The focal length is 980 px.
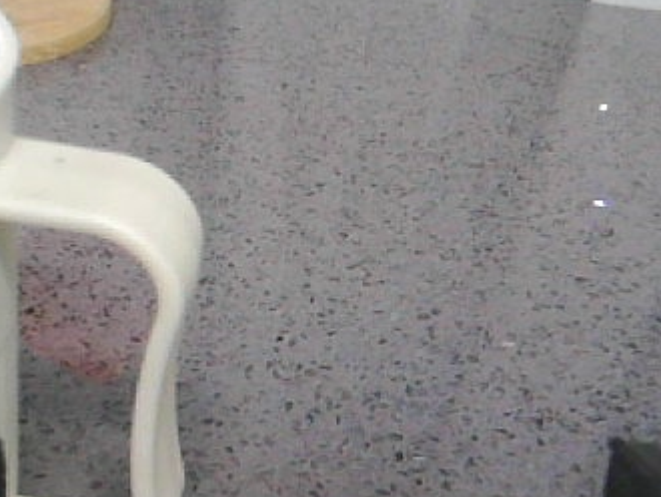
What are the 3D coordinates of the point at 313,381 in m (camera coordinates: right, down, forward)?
(-0.004, 0.031, 0.231)

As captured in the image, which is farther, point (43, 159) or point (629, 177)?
point (629, 177)

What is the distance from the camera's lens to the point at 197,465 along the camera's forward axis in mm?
203

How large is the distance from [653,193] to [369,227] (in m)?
0.106

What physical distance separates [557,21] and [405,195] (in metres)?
0.199

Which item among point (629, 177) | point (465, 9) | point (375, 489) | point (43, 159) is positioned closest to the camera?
point (43, 159)

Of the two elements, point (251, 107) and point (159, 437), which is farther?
point (251, 107)

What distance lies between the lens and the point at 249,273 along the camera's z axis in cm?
26.5

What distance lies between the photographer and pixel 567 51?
1.439 ft

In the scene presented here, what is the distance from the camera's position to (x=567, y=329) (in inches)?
10.33

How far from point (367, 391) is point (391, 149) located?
0.128 metres

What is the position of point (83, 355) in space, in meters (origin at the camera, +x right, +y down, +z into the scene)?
(-0.058, 0.025, 0.228)

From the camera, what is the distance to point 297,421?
0.219m

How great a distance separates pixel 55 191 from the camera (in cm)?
12.4

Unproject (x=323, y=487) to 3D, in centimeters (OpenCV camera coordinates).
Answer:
(-0.1, 5.0, 20.3)

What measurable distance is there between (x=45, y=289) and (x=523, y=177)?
16.5cm

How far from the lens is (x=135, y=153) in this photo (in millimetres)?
313

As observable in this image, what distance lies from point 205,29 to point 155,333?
300mm

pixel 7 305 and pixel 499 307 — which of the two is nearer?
pixel 7 305

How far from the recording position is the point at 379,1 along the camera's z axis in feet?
1.521

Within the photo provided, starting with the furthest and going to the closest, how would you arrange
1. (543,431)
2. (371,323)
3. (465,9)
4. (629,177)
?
(465,9) → (629,177) → (371,323) → (543,431)

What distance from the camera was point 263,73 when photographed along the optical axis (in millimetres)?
379

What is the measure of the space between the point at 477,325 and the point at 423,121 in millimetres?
122
